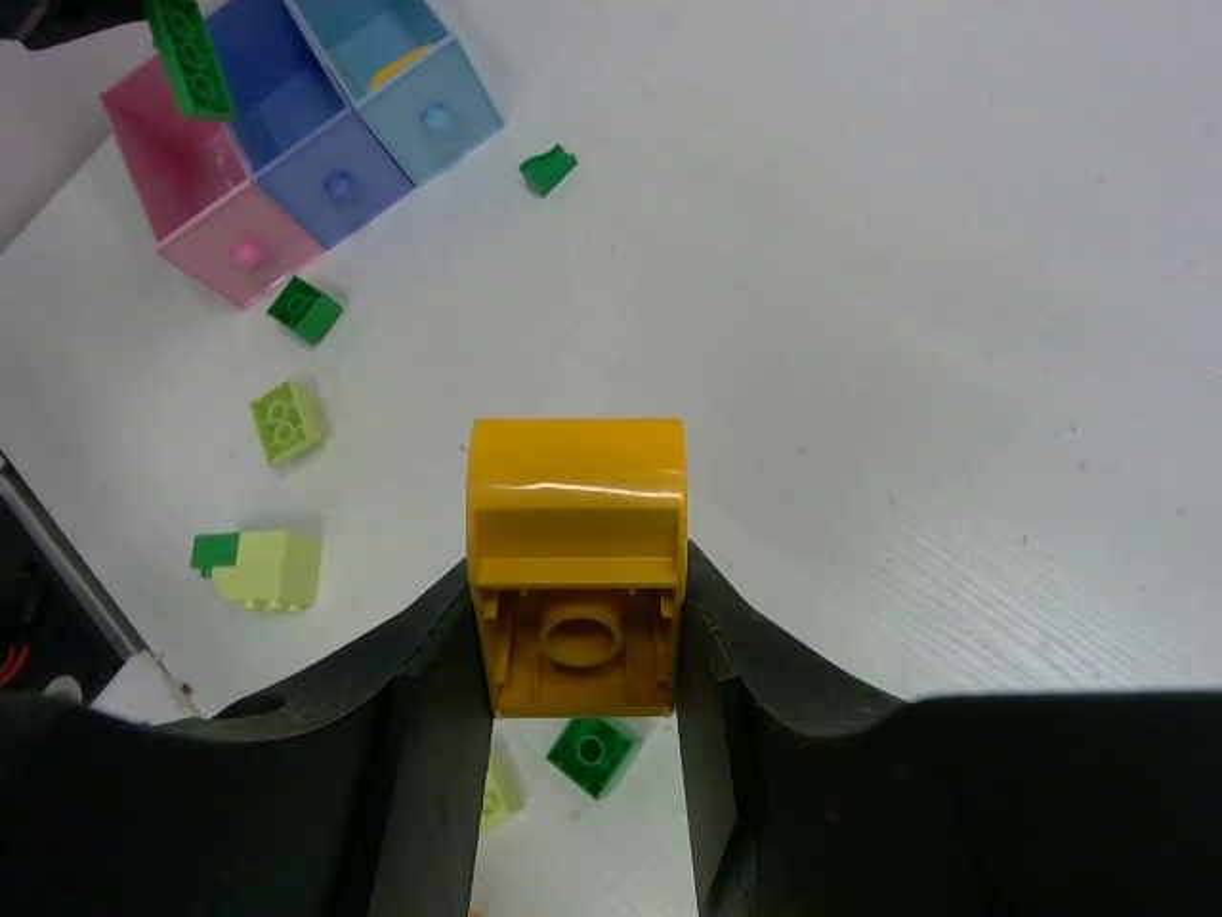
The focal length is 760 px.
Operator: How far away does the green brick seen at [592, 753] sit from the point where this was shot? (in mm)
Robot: 352 mm.
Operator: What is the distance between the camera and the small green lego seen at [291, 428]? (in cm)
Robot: 45 cm.
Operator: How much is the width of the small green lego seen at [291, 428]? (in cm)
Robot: 4 cm.
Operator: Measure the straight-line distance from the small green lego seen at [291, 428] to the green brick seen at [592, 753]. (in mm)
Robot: 264 mm.
